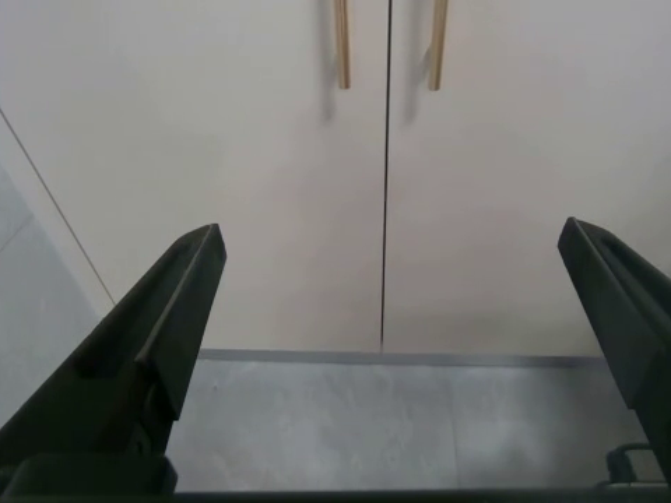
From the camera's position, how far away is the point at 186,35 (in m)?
0.420

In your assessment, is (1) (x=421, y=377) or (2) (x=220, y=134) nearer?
(2) (x=220, y=134)

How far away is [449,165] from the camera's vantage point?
1.620ft

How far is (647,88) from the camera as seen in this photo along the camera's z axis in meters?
0.416

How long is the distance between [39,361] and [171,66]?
43.4 cm

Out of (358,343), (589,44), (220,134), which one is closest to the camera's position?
(589,44)

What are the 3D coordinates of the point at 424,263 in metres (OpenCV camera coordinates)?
(0.120, 0.016, 0.603)

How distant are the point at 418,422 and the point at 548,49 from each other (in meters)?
0.635

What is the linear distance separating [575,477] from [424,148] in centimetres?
61.1

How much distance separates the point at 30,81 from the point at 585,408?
947mm

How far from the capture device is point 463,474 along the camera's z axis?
73.1 centimetres

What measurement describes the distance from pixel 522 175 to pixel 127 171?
448 mm

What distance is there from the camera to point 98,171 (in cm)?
53.8

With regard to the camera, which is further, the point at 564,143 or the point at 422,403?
the point at 422,403

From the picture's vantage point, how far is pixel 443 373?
2.853 feet

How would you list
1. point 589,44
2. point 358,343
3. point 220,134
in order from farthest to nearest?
point 358,343
point 220,134
point 589,44

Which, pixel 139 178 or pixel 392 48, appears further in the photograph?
pixel 139 178

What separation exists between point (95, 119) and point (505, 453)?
0.771m

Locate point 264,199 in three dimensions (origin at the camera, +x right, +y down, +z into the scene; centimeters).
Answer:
(-8.3, -6.3, 54.7)

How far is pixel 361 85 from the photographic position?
0.439m

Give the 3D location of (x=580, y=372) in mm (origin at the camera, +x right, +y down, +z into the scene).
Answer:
(478, 235, 850)

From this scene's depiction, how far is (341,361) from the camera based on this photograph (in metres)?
0.893

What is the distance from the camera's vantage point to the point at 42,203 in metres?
0.580
